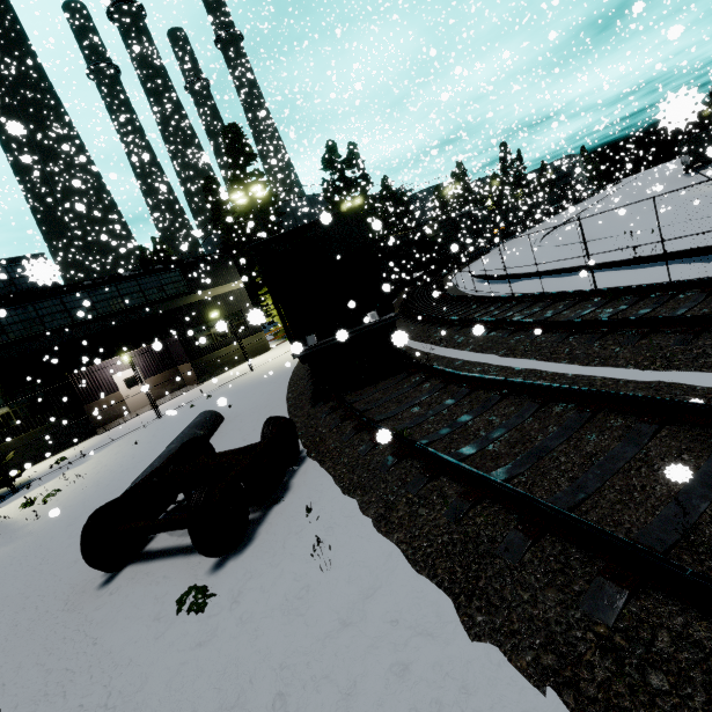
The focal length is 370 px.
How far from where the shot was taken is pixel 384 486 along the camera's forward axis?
5042mm

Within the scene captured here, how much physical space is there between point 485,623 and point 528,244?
1305 inches

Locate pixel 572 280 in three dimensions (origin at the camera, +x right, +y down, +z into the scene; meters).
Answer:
(7.65, -2.67, 13.11)

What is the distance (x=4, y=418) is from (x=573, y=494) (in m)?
22.9

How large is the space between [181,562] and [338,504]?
7.82 feet

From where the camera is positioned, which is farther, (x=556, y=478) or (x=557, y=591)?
(x=556, y=478)

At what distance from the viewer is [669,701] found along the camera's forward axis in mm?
2066

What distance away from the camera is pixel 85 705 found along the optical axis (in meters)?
3.49

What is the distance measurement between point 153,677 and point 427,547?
2901 mm

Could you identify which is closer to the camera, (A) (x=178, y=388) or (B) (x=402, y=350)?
(B) (x=402, y=350)

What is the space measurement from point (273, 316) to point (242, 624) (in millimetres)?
27908

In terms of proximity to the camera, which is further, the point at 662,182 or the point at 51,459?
the point at 662,182

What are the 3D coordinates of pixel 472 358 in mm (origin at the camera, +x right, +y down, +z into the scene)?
(2838, 50, 9032)

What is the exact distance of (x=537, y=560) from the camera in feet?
10.2

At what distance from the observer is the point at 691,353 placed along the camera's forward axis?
5404mm

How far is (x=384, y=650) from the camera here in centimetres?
298

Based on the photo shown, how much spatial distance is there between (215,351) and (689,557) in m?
25.1

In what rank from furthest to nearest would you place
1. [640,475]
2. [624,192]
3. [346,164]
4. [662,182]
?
[624,192] → [662,182] → [346,164] → [640,475]

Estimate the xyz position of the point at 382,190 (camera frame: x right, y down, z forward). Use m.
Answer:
(3.77, -23.85, 53.02)

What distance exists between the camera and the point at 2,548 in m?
8.20

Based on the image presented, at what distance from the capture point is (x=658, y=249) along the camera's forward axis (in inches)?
474

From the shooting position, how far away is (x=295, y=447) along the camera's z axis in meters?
7.23

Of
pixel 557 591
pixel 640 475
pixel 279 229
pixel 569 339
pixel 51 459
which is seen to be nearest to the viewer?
pixel 557 591
